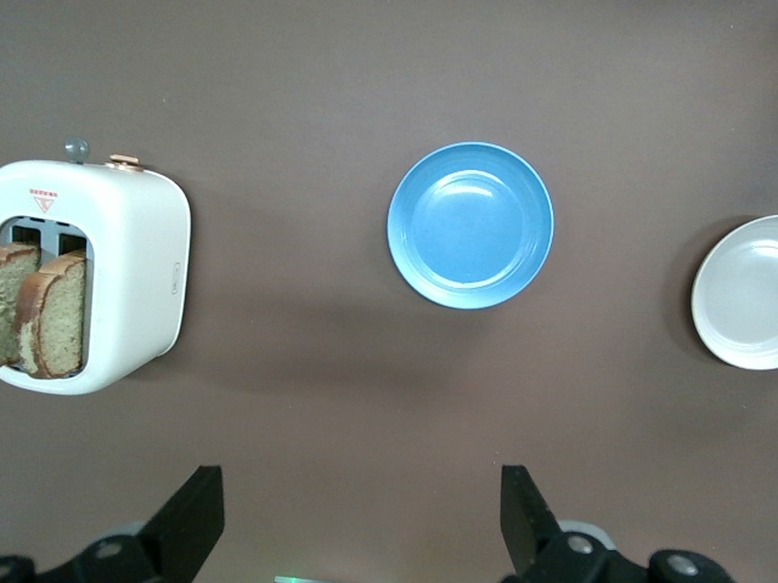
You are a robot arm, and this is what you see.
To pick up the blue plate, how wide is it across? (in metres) 0.197
